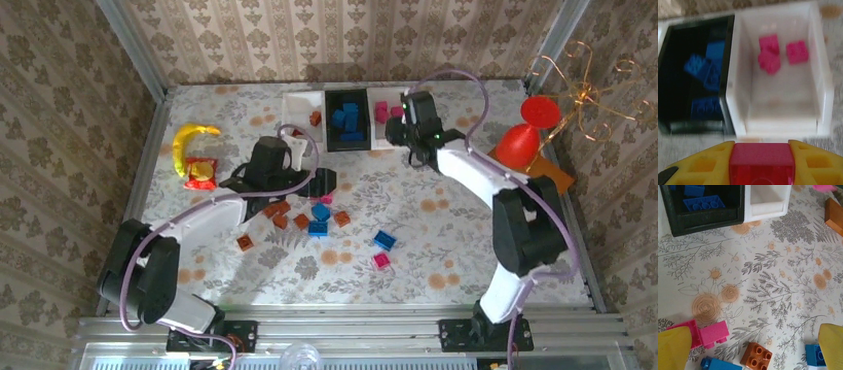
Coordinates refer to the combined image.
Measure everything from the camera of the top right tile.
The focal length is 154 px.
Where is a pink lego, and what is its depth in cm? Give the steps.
Location: (762, 169)
Opposite edges: (729, 164), (794, 164)
Span in the image = 794 - 729 = 65 px
Physical span ≈ 2.9 cm
Depth = focal length · physical span / span in the image = 154 · 2.9 / 65 = 6.9 cm
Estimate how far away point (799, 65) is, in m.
0.263
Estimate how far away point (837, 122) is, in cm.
21.9
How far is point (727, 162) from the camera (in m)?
0.066
